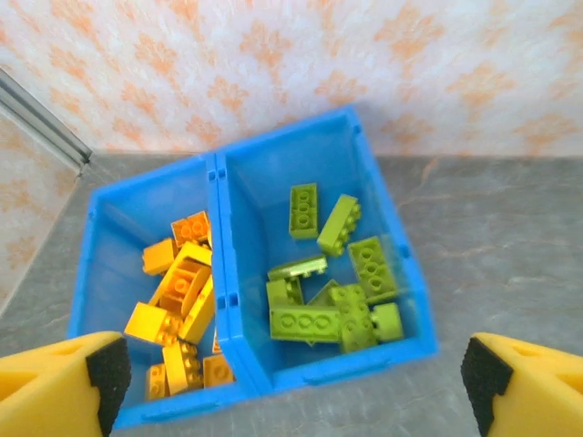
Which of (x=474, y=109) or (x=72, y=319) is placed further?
(x=474, y=109)

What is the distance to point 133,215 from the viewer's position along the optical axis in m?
0.427

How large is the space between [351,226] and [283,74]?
0.613ft

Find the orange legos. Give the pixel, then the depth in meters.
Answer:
(182, 291), 0.386 meters

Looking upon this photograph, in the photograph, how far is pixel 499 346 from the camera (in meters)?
0.081

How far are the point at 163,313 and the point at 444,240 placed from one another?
30.2 centimetres

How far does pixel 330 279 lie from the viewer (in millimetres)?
390

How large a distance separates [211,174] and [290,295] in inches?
5.82

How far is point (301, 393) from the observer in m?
0.344

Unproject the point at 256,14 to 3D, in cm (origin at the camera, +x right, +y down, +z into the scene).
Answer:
(-3.8, -19.7, 34.5)

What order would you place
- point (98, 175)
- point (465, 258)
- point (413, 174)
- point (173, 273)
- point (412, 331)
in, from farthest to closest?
1. point (98, 175)
2. point (413, 174)
3. point (173, 273)
4. point (465, 258)
5. point (412, 331)

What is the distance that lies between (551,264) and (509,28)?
0.223 meters

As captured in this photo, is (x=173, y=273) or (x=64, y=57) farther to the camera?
(x=64, y=57)

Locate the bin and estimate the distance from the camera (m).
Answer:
[333,370], 0.296 m

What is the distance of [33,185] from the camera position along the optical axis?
23.42 inches

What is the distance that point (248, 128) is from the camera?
0.495 m

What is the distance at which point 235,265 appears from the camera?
304 mm

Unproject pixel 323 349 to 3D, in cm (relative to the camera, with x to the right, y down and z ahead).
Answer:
(2.8, 13.3, 35.3)

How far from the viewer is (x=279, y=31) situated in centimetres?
35.5
